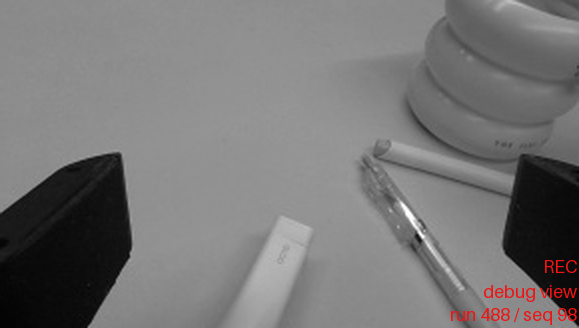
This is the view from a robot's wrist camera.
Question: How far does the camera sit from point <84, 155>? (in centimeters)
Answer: 22.8 cm.

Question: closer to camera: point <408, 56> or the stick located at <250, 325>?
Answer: The stick located at <250, 325>.

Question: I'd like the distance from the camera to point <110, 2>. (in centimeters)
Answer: 34.6 cm.

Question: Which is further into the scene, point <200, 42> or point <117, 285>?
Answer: Point <200, 42>.

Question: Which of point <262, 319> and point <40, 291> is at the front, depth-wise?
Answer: Point <40, 291>.

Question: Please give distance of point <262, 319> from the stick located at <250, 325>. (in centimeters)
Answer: 0.6 cm.

